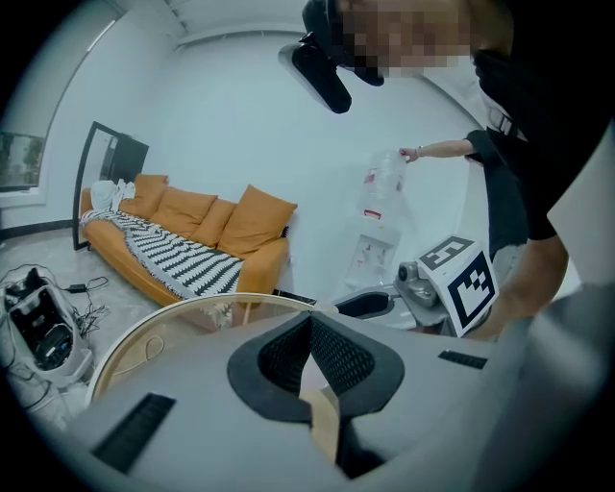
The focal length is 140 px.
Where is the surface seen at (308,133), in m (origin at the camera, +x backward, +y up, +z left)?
(-1.062, 0.948, 0.010)

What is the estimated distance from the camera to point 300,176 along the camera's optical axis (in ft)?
3.69

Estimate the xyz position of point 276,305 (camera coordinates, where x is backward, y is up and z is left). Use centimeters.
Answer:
(-49.6, -22.2, 12.2)

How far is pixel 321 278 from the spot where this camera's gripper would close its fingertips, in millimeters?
1197

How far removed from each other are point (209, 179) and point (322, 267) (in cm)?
128.9

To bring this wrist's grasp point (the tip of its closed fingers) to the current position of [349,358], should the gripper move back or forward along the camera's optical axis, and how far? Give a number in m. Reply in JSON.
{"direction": "back", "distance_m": 0.044}

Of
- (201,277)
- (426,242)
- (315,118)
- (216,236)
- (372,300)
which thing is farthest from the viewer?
(426,242)

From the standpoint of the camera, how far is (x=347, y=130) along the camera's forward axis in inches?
42.06

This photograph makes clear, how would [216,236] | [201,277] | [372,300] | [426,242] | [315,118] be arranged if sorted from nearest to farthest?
[372,300], [201,277], [216,236], [315,118], [426,242]

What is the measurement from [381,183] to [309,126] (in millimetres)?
784

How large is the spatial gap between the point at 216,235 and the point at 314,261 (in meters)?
0.79

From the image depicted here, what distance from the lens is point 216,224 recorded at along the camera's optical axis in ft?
2.98

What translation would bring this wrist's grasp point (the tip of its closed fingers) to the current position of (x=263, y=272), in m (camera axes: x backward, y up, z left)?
(-0.388, -0.048, 0.172)

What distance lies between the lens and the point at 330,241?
4.002 feet

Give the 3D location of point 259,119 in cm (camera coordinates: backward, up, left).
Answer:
(-101.4, 110.2, 44.3)

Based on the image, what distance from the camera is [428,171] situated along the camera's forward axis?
115.8 centimetres

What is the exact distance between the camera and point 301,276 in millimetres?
1272

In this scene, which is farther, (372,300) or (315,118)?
(315,118)

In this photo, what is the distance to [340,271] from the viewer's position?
126.7 cm

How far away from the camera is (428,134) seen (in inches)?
42.50

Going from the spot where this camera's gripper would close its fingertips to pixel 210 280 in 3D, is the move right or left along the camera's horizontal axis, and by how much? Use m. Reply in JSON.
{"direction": "left", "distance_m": 0.446}

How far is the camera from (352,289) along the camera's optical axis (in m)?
0.95

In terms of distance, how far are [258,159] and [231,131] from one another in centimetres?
41.1

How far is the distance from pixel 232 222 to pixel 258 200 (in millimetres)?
256

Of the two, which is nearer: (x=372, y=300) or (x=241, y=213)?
(x=372, y=300)

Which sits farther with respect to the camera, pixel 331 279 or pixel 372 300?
pixel 331 279

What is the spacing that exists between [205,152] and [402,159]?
1.66 m
